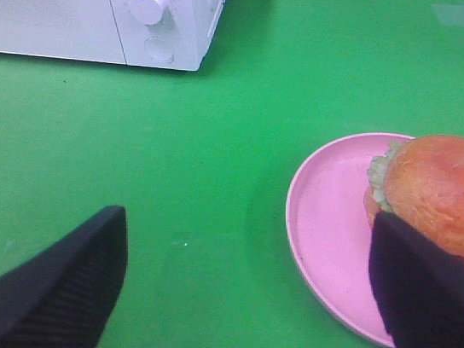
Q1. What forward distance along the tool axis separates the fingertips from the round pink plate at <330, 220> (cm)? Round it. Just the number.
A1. 24

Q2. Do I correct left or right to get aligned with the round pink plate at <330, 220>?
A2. right

